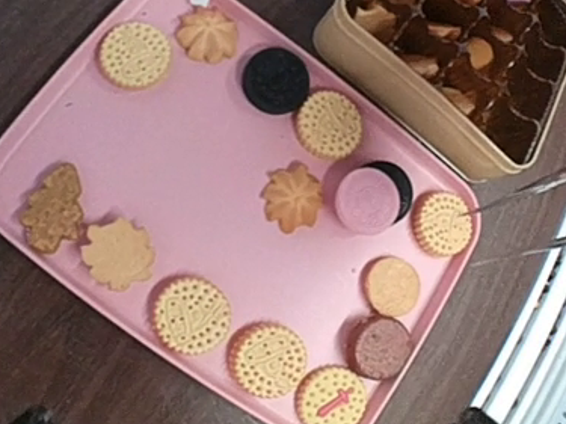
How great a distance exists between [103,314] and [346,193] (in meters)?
0.17

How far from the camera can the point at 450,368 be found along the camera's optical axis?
0.36 m

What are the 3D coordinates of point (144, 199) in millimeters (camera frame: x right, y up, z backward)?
(-87, 7, -311)

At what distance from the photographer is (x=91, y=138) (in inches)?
12.04

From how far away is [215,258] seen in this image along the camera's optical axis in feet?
1.05

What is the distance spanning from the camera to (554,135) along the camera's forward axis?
0.42m

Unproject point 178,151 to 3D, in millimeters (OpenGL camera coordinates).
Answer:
(-67, 39, -321)

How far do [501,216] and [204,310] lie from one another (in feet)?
0.81

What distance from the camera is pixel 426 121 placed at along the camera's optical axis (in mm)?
352

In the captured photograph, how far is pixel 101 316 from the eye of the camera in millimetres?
299

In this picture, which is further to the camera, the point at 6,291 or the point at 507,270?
the point at 507,270

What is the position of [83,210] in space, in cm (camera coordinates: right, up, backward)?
(-12.3, 0.0, -29.8)

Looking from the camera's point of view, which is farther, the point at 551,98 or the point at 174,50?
the point at 551,98

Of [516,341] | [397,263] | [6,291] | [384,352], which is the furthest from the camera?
[516,341]

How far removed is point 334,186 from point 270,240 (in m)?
0.06

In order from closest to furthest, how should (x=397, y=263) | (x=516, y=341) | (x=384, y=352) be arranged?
(x=384, y=352), (x=397, y=263), (x=516, y=341)

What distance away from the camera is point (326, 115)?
343mm

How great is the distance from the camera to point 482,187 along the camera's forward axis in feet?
1.27

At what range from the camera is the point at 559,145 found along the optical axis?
1.379 feet

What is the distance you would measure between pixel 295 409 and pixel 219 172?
164 millimetres

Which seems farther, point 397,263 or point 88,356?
point 397,263

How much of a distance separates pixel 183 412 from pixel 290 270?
0.12 m

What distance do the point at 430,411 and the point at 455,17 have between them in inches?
11.74
